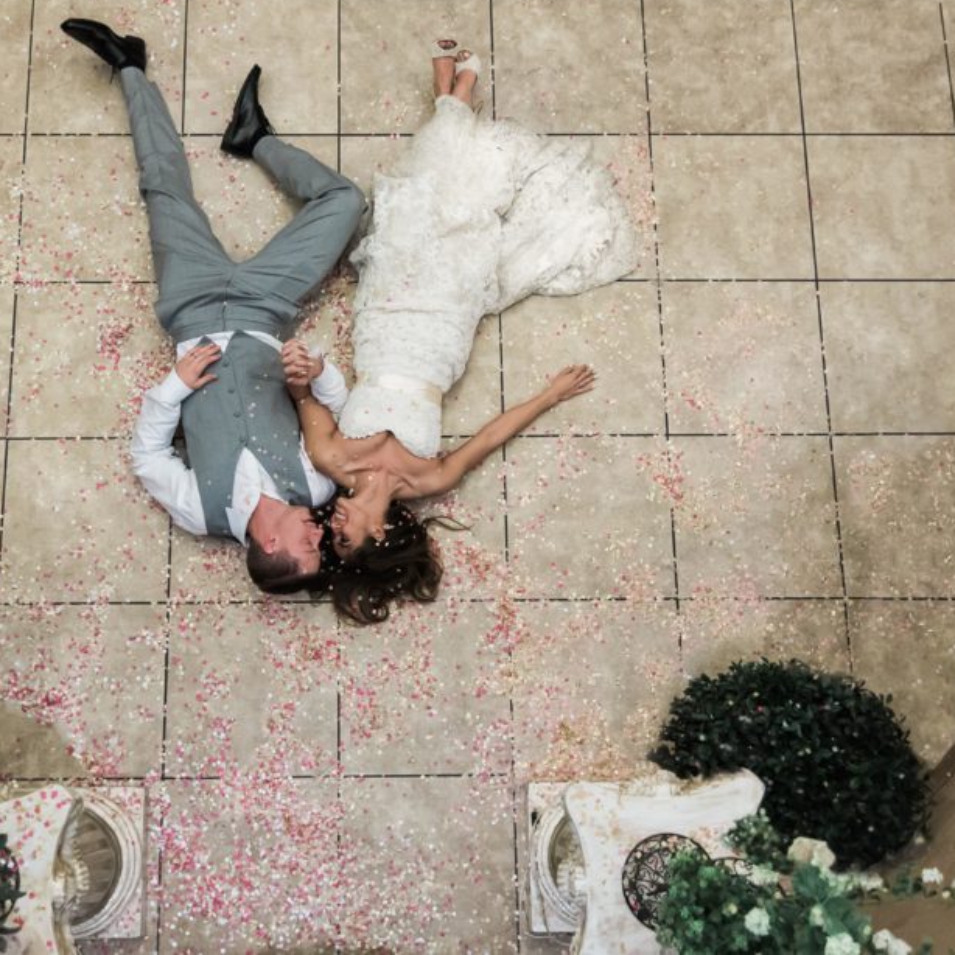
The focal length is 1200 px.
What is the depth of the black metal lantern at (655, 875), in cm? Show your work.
Endpoints: (688, 836), (634, 917)
Actual size ~ 22.0 cm
Size in pixels = sqrt((688 - 634)**2 + (917 - 836)**2) = 97 px
Distance = focal length * actual size / size in pixels = 1200 * 22.0 / 97 = 272.2 cm
